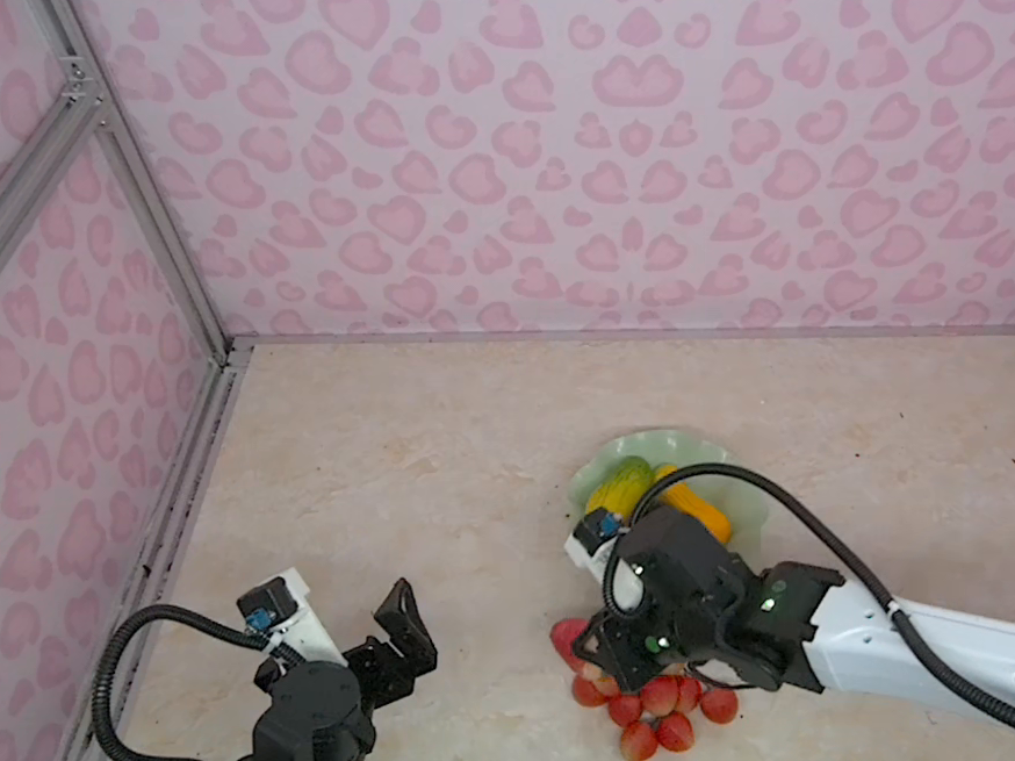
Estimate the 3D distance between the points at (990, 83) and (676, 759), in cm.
81.4
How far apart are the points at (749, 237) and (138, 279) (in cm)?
78.0
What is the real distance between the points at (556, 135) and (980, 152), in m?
0.52
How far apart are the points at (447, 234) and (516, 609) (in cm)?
49.3
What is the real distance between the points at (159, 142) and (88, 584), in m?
0.52
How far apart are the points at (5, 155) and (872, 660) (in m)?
0.90
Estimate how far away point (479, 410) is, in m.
1.16
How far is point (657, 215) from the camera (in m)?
1.12
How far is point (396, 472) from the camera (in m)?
1.10
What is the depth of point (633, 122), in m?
1.03
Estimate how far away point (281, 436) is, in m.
1.14
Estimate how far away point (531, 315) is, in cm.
123.8
